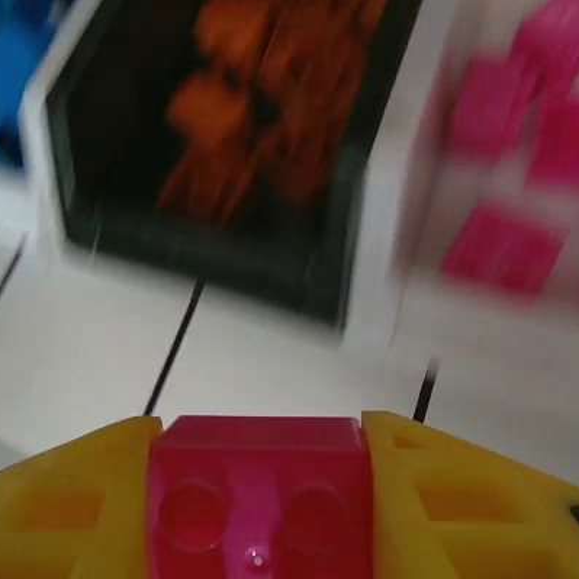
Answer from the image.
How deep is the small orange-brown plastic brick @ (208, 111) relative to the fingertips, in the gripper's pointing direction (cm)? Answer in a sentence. Moving straight along its axis, the tool tip reaches the level of the small orange-brown plastic brick @ (208, 111) after 17.3 cm.
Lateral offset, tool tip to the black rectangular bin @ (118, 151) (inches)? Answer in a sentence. The lateral offset of the black rectangular bin @ (118, 151) from the gripper fingertips is 2.2 in to the left.
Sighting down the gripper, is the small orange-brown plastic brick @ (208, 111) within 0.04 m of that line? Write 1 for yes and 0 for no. 1
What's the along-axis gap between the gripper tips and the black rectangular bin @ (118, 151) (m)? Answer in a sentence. Only counting the approach direction, the black rectangular bin @ (118, 151) is forward of the fingertip plane by 0.163 m.
